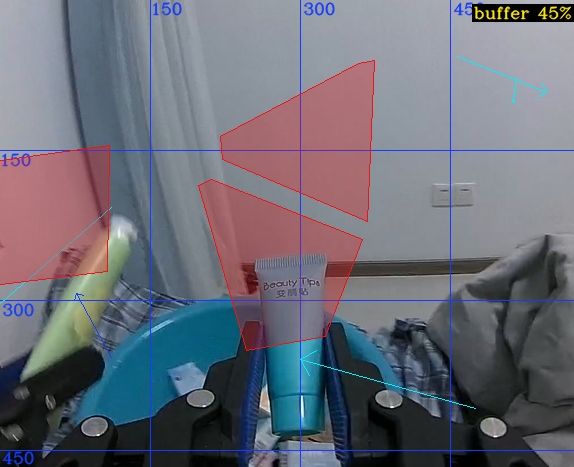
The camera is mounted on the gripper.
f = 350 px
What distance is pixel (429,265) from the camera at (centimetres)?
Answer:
136.7 centimetres
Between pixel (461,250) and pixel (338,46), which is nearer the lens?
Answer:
pixel (338,46)
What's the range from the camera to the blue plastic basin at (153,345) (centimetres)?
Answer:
40.4 centimetres
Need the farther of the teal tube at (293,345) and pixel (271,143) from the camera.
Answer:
pixel (271,143)
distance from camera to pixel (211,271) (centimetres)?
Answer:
93.6 centimetres
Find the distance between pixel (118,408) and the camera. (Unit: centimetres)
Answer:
33.6 centimetres
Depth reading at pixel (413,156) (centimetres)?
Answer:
119.9 centimetres
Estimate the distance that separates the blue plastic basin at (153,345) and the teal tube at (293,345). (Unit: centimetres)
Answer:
35.9 centimetres
